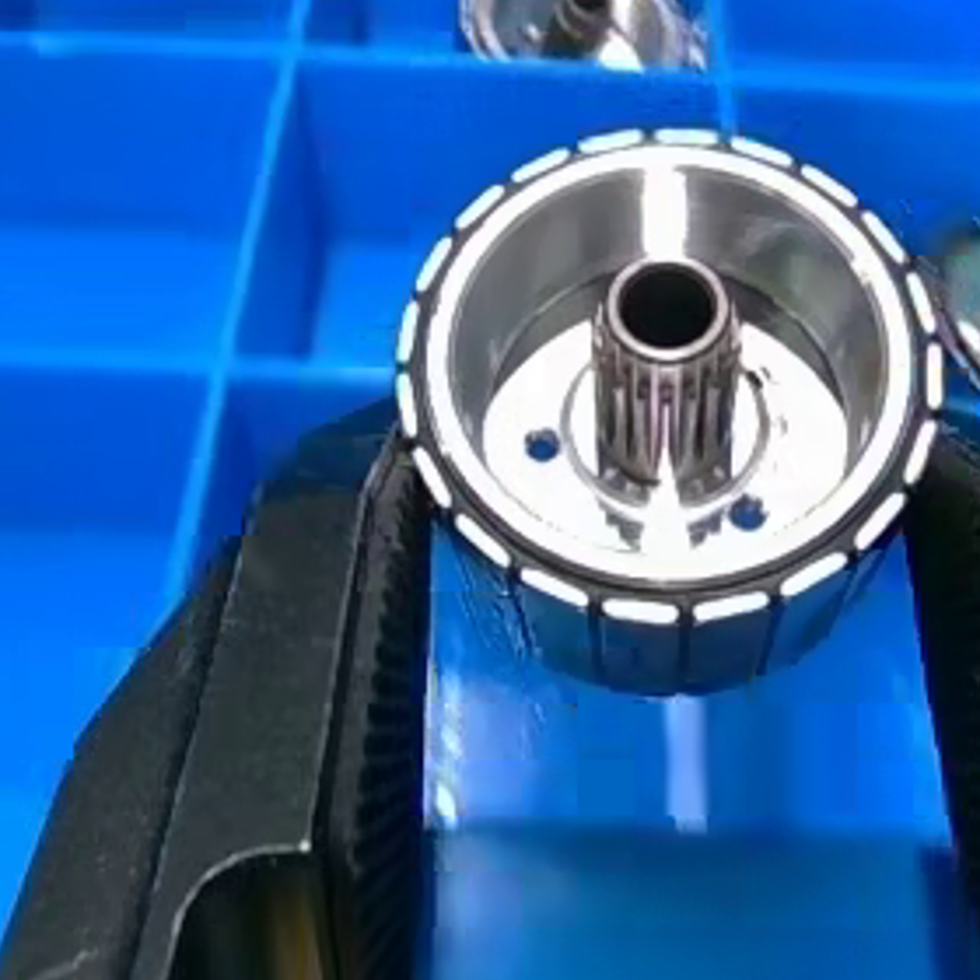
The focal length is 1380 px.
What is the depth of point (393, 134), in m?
0.180
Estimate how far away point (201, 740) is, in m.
0.064
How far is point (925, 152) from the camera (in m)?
0.178
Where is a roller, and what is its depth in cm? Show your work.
Location: (670, 407)
Edges: (444, 519), (923, 280)
Span in pixels = sqrt((923 - 444)^2 + (519 - 280)^2) = 535 px
True span: about 3.6 cm
Distance from the camera = focal length * true span / span in pixels = 1380 * 3.6 / 535 = 9.3 cm
